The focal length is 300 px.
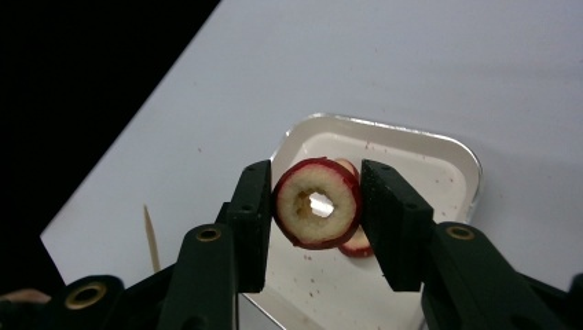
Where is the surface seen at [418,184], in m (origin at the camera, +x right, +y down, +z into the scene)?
(0.084, 0.013, 0.194)

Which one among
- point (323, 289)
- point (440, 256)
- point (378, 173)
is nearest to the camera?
point (440, 256)

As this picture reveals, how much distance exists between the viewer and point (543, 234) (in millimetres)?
152

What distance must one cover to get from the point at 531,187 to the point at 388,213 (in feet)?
0.46

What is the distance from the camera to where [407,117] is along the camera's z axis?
0.744 ft

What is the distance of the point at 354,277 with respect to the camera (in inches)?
7.34

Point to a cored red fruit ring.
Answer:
[316, 204]

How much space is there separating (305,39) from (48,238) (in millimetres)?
463

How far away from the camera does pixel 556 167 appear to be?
0.535 ft

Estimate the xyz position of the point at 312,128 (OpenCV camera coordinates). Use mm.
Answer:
(20, -32, 258)

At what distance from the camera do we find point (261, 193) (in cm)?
8.1

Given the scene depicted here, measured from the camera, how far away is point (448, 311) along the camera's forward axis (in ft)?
0.20

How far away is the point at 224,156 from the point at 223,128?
1.69 inches

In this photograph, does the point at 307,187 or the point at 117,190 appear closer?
the point at 307,187

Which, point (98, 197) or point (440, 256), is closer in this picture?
point (440, 256)

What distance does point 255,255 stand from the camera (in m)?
0.07

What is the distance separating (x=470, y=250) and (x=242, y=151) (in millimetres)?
264

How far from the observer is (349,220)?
0.253 feet
